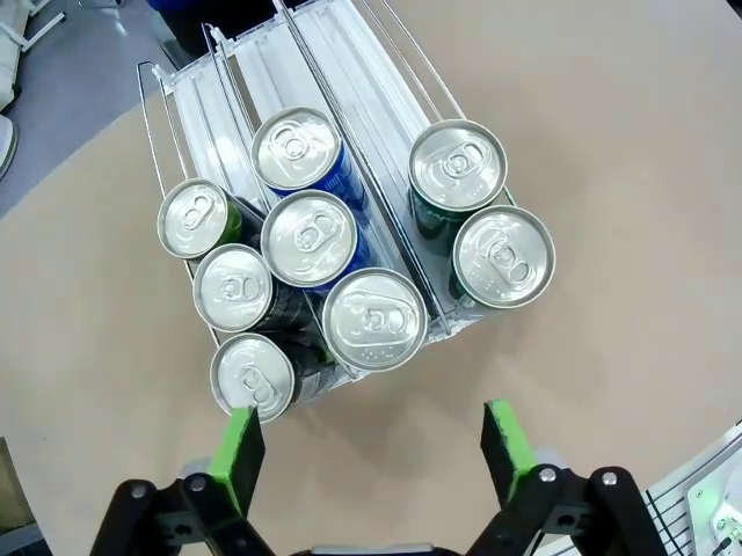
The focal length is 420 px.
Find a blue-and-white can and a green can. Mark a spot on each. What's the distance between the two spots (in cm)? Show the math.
Blue-and-white can: pixel (313, 240), depth ~ 21.3 cm
Green can: pixel (457, 168), depth ~ 20.7 cm
Offset in the image plane ~ 8.3 cm
Depth offset = 21.3 - 20.7 = 0.6 cm
Distance = sqrt(offset in the image plane**2 + depth offset**2) = sqrt(8.3**2 + 0.6**2) = 8.3 cm
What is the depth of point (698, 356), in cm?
30.6
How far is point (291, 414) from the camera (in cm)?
34.8
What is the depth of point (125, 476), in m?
0.362
